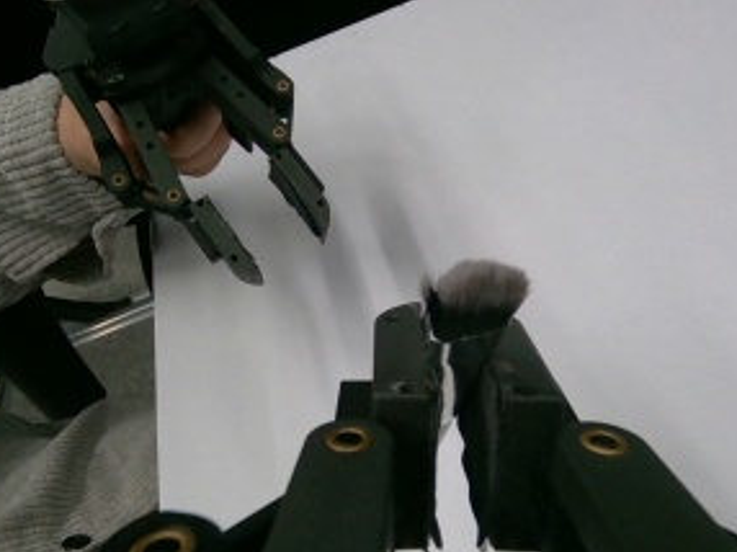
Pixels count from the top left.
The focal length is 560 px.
Can you estimate how long the brush is? Answer: About 1.7 cm.
What's the depth to the brush? Answer: About 8.9 cm.
From this photo, how wide is the brush? Answer: About 1.2 cm.
